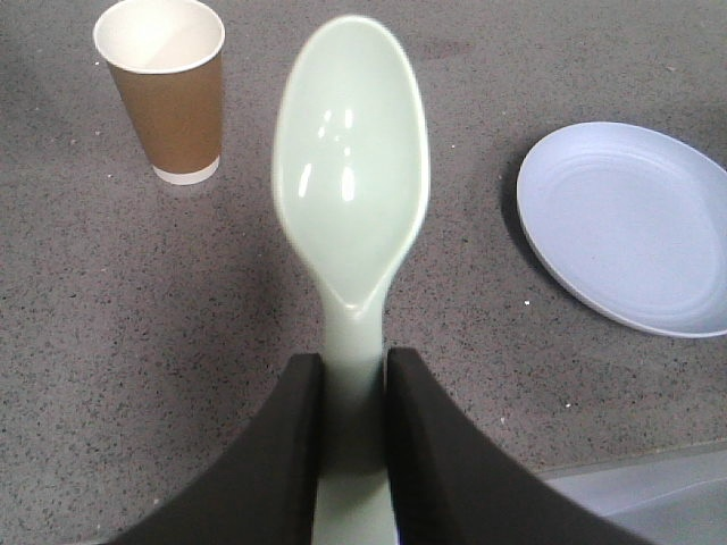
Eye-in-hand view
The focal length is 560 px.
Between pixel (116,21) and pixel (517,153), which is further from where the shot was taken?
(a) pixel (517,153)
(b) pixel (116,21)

a

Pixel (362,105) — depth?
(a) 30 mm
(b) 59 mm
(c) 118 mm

c

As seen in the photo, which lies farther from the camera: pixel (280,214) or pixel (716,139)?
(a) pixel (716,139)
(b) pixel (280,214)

a

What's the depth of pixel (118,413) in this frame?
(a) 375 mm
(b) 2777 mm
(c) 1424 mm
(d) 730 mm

a

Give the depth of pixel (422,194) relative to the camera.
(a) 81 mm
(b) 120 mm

b

